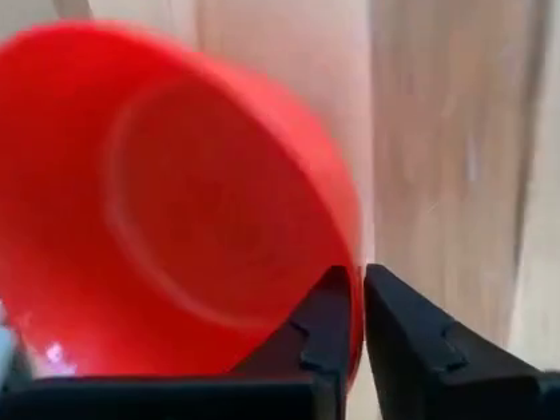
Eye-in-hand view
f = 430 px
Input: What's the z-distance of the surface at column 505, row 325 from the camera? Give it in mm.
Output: It's roughly 136mm from the lens.
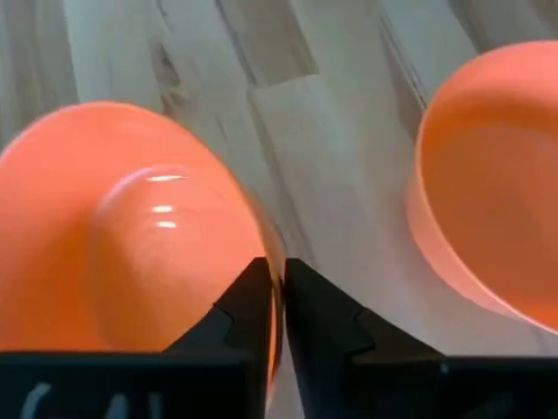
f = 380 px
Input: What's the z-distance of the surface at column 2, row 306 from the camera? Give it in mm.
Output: It's roughly 115mm from the lens.
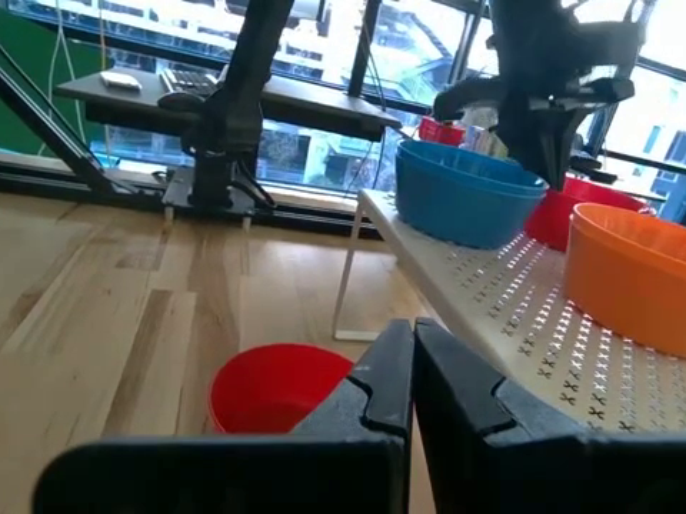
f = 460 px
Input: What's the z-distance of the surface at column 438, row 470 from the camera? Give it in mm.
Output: It's roughly 79mm from the lens.
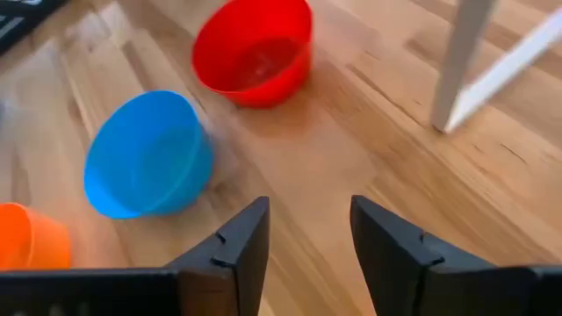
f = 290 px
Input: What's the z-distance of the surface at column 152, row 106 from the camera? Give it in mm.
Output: It's roughly 270mm from the lens.
